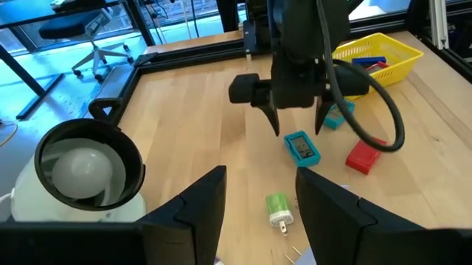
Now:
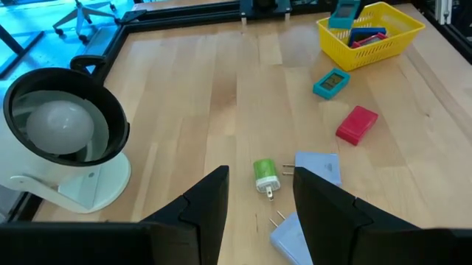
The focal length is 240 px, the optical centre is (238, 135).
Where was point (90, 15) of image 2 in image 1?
[105, 56]
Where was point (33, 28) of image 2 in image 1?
[54, 71]
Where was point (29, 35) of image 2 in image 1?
[50, 78]
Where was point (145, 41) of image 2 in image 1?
[157, 81]
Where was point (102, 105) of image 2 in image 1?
[120, 149]
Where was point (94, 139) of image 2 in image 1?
[112, 183]
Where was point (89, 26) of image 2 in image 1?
[104, 66]
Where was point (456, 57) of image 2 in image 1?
[458, 80]
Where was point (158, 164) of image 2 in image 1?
hidden
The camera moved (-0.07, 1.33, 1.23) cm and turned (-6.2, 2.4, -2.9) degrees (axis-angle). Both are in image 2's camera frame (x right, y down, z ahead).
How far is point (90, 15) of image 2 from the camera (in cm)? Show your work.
In image 1: (105, 56)
Lens distortion: small
Corrected for the turn = (105, 56) rotated by (6.2, -2.4, 2.9) degrees = (90, 16)
Shift in y = 16 - 15 = 1 px, too small to triangulate
Estimated depth ≈ 260.8 cm
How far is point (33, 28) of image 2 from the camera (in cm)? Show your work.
In image 1: (54, 71)
Lens distortion: small
Corrected for the turn = (54, 71) rotated by (6.2, -2.4, 2.9) degrees = (34, 29)
Shift in x = 34 - 33 = 1 px, too small to triangulate
Estimated depth ≈ 273.7 cm
